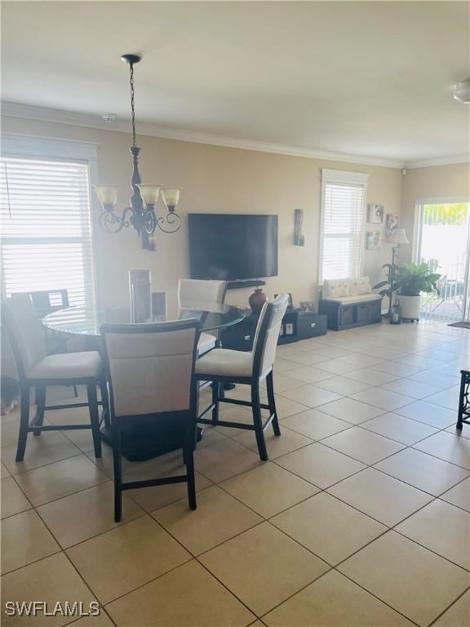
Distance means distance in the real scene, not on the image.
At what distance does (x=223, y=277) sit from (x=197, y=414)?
2.37 meters

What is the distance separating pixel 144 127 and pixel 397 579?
4.37m

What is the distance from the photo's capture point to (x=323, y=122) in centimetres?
461

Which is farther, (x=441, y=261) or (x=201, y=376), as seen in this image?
(x=441, y=261)

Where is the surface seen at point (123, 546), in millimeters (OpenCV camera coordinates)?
(-517, 1081, 2105)

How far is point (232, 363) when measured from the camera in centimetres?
293

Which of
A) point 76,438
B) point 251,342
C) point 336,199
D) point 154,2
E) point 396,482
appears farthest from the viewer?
point 336,199

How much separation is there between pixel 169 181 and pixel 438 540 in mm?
4124

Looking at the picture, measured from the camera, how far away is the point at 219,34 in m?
2.49

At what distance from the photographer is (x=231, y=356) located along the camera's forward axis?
3088 mm

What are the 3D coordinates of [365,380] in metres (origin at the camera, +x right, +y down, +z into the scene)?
(1.29, 0.65, 4.45)

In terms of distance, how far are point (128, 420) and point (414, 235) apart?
22.2ft

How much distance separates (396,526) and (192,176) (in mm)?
4089

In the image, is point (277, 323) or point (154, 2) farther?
point (277, 323)

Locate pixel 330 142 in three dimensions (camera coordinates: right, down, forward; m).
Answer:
(1.19, -2.14, 5.68)

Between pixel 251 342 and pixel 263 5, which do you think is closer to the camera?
pixel 263 5

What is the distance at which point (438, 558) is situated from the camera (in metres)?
2.01

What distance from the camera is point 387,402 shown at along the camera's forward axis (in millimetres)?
3834

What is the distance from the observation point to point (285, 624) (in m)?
1.68

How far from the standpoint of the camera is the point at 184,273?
524 cm

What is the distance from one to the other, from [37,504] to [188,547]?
904 mm

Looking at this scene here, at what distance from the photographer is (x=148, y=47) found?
8.71ft

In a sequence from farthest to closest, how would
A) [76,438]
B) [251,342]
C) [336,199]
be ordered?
1. [336,199]
2. [251,342]
3. [76,438]
